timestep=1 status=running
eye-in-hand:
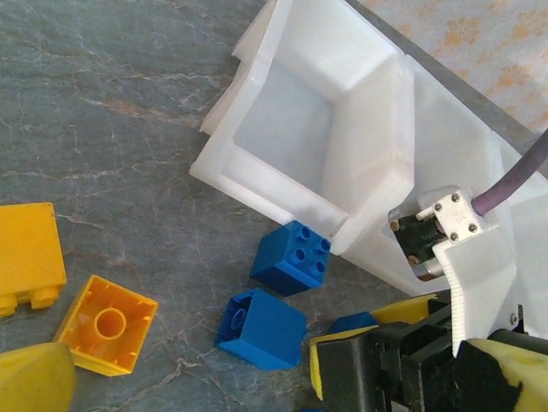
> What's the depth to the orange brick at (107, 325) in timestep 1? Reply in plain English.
Roughly 6.4 inches from the viewpoint.
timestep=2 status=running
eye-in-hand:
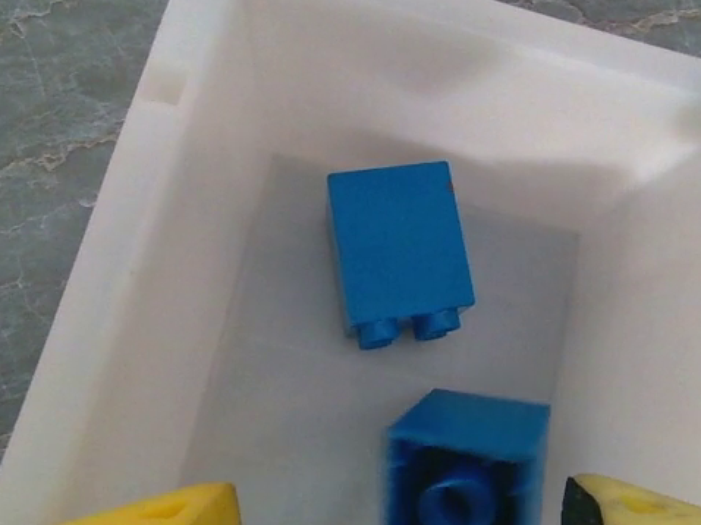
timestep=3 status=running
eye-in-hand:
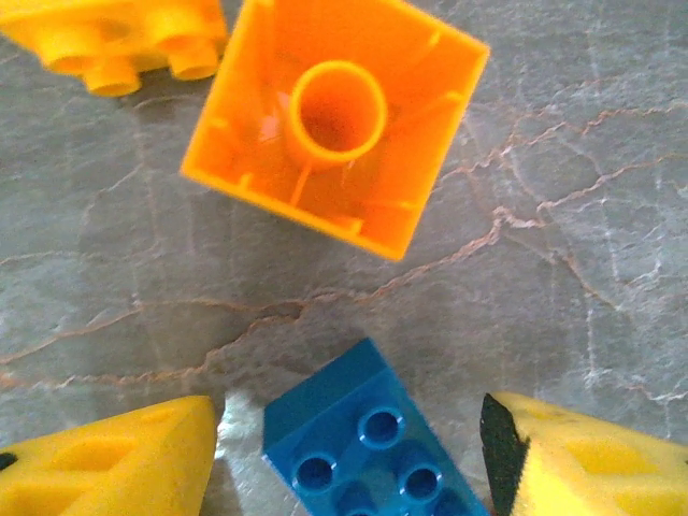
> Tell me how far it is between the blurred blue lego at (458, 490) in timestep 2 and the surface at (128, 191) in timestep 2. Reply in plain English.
About 3.4 inches.
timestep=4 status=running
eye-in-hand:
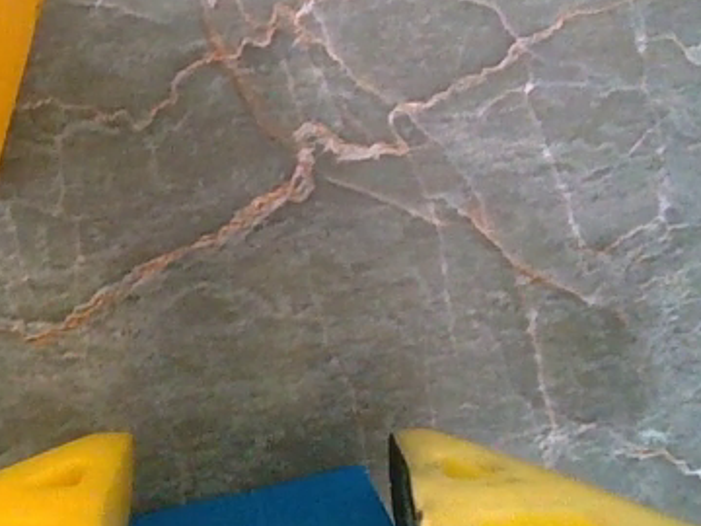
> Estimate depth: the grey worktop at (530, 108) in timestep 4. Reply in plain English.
That's 3.9 inches.
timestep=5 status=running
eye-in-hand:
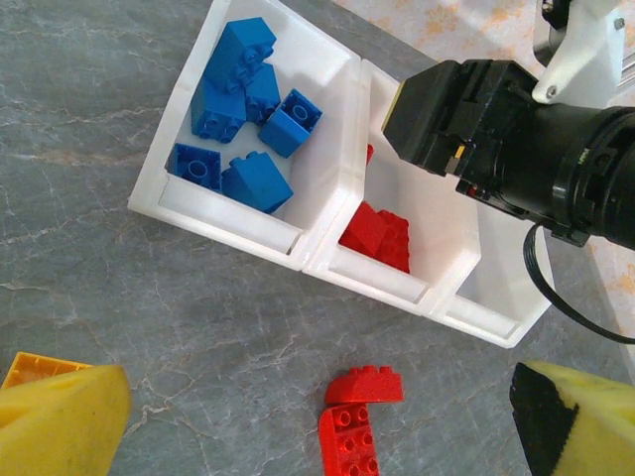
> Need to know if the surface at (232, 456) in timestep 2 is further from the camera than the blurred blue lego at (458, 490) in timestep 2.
yes
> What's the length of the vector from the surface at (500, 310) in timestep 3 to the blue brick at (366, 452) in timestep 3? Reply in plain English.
About 2.0 inches, straight-line.
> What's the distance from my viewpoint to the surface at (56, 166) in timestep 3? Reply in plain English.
About 3.5 inches from the camera.
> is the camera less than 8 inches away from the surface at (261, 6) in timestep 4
yes
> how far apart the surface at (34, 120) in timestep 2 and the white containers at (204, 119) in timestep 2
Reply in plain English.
The distance is about 4.2 inches.
